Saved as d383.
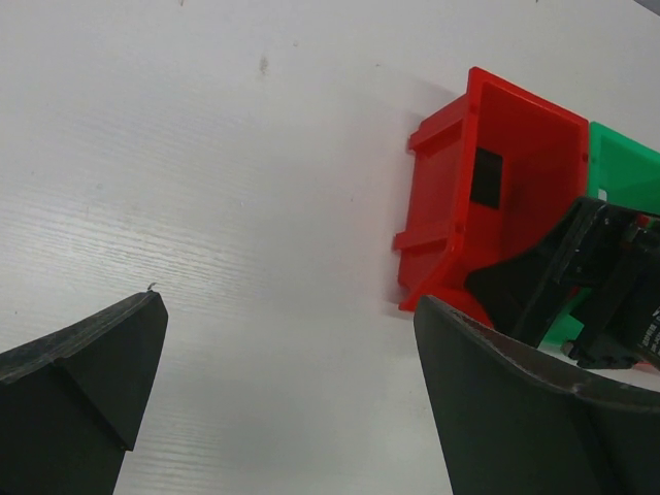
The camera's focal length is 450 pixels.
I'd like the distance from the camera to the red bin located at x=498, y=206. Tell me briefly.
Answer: 41.7 centimetres.
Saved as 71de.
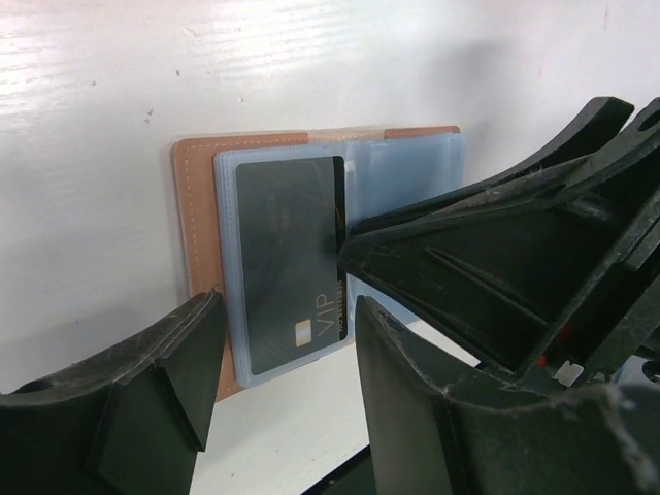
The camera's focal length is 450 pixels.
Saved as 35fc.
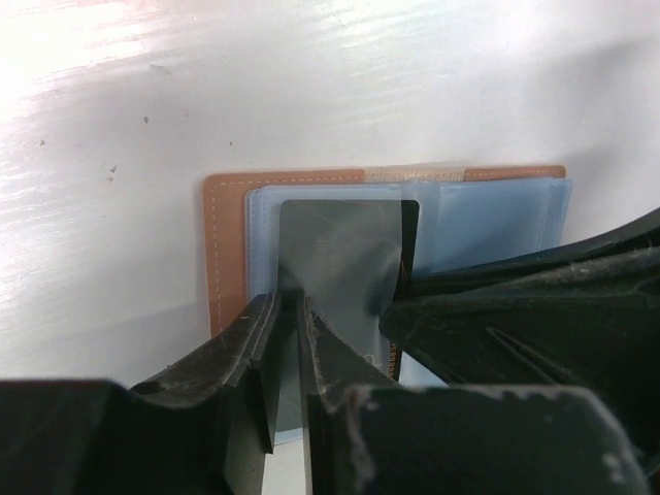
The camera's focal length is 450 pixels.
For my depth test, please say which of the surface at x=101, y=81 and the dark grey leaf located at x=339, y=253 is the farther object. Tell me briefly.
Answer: I'd go with the dark grey leaf located at x=339, y=253.
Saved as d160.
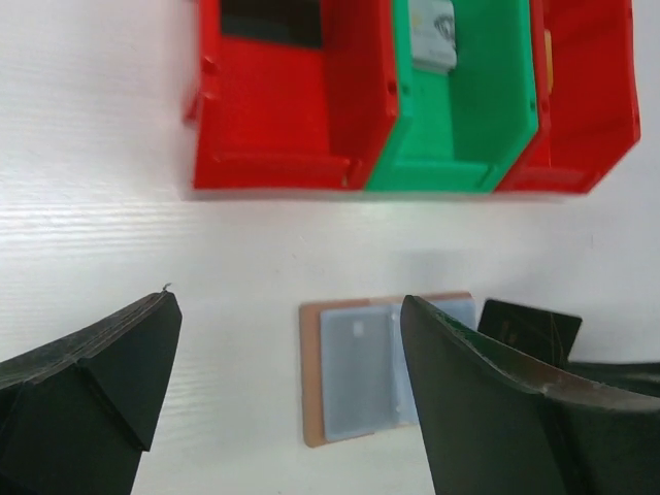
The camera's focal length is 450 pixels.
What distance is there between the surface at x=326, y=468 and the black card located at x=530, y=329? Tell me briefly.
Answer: Approximately 17.9 centimetres.
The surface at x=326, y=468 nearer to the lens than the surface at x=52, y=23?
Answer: no
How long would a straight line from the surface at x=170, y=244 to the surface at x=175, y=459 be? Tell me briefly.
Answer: Approximately 14.0 centimetres.
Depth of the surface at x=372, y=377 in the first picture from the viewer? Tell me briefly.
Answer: That's 34.6 centimetres.
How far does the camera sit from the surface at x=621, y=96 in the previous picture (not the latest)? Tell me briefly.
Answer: I'd estimate 21.5 centimetres.
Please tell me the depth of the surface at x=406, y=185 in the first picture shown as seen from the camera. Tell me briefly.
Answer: Approximately 38.6 centimetres.
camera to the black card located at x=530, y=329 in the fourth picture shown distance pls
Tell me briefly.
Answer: I'd say 26.6 centimetres.
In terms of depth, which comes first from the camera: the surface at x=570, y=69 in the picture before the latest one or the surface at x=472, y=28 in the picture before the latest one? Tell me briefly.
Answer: The surface at x=472, y=28 in the picture before the latest one is nearer the lens.
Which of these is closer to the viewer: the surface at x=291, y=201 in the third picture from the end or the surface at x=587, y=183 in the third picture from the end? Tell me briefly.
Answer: the surface at x=587, y=183 in the third picture from the end
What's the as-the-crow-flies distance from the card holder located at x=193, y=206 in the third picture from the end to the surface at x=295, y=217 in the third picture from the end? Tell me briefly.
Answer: Around 4.1 centimetres, point to point.
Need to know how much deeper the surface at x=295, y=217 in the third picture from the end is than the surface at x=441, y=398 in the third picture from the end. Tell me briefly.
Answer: Estimated 11.7 centimetres.
